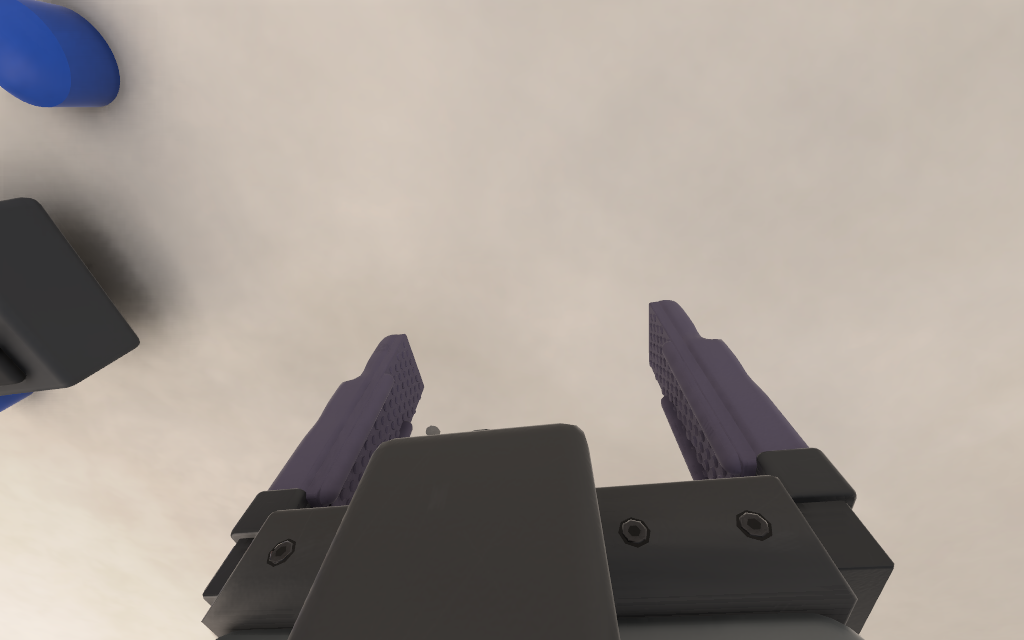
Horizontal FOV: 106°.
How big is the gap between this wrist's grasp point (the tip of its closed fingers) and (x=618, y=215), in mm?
140

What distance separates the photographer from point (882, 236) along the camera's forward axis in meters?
0.25

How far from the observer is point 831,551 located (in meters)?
0.06

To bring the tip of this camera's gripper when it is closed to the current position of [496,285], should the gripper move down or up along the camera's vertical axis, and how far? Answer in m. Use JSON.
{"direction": "up", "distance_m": 0.036}

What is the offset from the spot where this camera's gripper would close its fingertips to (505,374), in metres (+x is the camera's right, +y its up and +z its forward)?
(-0.012, -0.034, 0.164)

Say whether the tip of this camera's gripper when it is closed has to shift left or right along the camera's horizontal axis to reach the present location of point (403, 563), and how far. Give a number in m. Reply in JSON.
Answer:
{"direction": "left", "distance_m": 0.018}

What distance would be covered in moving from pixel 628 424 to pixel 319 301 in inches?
10.83

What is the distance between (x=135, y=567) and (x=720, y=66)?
0.81 meters

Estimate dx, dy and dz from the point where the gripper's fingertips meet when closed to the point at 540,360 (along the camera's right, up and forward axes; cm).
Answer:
(1.7, -2.2, 15.5)

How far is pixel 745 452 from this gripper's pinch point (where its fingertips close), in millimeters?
89

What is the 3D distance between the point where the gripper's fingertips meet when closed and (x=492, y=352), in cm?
15.6

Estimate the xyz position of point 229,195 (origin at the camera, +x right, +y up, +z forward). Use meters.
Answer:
(-0.190, 0.084, 0.261)

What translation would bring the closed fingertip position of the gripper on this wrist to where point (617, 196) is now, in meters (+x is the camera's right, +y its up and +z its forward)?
(0.061, 0.090, 0.091)

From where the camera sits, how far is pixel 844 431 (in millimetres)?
333

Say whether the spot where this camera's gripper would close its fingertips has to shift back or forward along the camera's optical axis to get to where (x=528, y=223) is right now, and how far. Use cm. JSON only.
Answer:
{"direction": "forward", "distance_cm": 10.2}

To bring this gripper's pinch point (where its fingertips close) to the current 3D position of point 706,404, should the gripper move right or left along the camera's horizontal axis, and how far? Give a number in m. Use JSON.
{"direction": "right", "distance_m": 0.042}

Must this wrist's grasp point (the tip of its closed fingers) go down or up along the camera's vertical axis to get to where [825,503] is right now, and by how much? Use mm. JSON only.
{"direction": "down", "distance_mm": 22}

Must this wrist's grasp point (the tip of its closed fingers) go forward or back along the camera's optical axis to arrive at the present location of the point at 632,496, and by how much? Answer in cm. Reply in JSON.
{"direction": "back", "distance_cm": 9.1}

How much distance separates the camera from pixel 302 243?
275mm

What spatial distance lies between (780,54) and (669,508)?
10.08 inches
